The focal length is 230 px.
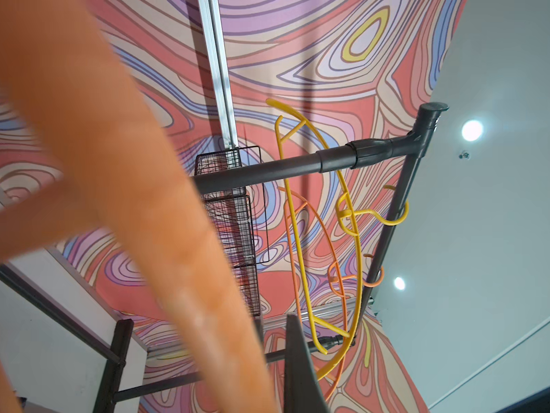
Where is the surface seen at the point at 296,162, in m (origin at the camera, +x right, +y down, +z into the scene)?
(0.024, -0.048, 0.274)

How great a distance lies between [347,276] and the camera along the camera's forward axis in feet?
3.081

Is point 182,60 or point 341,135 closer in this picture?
point 182,60

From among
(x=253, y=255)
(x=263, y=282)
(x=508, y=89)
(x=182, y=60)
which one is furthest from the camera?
(x=508, y=89)

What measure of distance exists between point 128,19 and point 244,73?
19.5 cm

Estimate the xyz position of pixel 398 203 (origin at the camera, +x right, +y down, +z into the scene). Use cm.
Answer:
(18.8, -0.5, 36.6)

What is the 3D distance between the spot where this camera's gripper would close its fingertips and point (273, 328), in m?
0.985

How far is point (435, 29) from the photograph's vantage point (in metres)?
0.477

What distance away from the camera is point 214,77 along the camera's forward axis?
38.3 cm

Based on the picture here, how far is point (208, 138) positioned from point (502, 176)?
5.319 ft

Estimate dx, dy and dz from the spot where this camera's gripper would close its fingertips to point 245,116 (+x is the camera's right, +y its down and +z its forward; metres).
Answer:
(-0.057, -0.227, 0.383)

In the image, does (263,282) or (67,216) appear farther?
(263,282)

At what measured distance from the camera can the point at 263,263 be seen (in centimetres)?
78.5

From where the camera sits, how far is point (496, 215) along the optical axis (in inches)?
55.67

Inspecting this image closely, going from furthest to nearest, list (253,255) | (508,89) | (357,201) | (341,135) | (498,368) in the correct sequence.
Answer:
(498,368) > (508,89) > (357,201) > (253,255) > (341,135)

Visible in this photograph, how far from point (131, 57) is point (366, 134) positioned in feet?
1.703

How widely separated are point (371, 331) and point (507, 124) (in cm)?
121.6

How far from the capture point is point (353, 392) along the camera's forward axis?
810mm

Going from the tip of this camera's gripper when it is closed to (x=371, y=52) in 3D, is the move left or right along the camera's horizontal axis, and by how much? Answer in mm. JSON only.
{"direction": "right", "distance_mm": 197}

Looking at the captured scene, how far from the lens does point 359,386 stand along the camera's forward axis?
2.699ft

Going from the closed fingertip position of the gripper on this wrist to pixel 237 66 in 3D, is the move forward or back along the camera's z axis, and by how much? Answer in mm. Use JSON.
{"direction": "forward", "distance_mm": 325}

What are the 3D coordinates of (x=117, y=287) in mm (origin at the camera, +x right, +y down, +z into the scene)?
(-476, 229, 671)

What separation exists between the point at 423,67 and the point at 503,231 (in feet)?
4.529

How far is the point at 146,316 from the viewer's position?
78.4 cm

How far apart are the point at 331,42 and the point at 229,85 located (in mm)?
213

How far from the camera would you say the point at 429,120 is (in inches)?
11.10

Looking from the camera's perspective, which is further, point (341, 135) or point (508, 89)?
point (508, 89)
